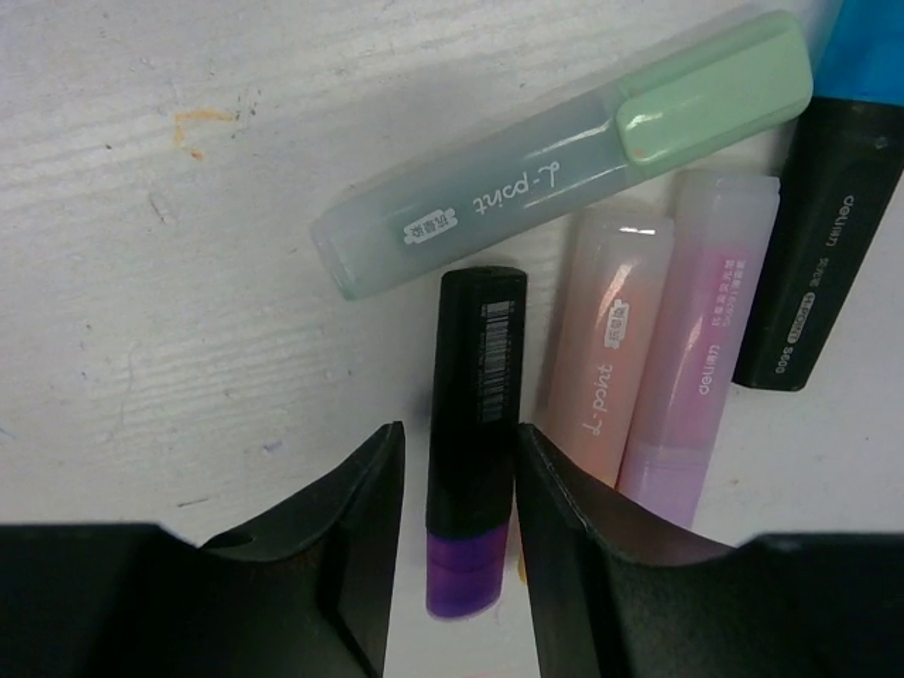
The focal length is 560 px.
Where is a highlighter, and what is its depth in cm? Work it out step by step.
Location: (739, 84)
Edge pixels: (324, 261), (807, 54)
Size in pixels = √((807 − 324)² + (261 − 54)²) = 525 px
Physical size ≈ 11.6 cm
Distance from the camera = focal length × physical size ÷ size in pixels = 560 × 11.6 ÷ 525 = 12.4 cm
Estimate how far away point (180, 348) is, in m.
0.149
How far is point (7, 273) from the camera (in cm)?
13.9
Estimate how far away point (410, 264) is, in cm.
13.6
